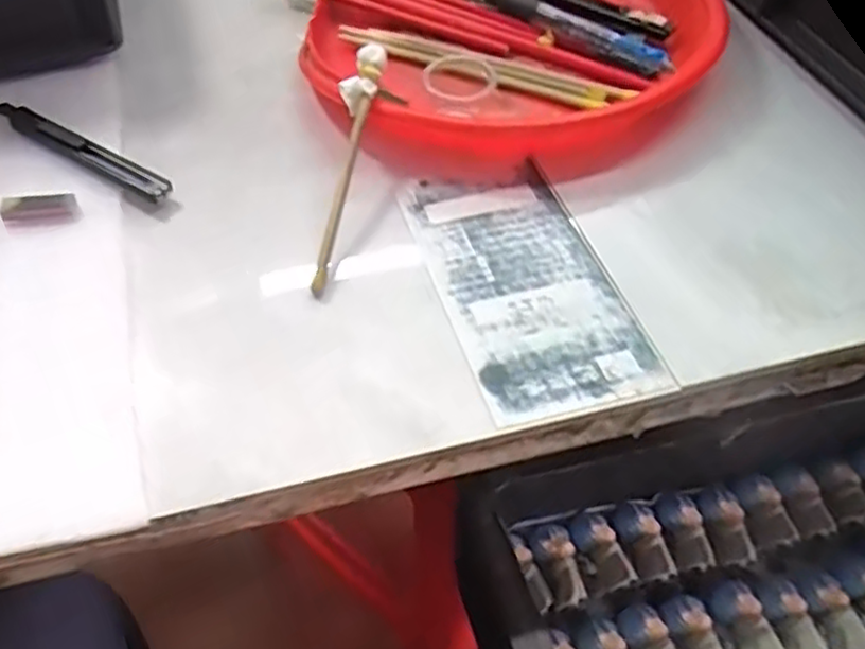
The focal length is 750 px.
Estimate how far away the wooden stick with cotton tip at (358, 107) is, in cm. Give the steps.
Edges: (377, 43), (310, 291)
Physical span ~ 12.8 cm
Apparent span = sqrt((377 - 310)**2 + (291 - 43)**2) = 257 px
Distance = focal length * physical span / apparent span = 750 * 12.8 / 257 = 37.4 cm
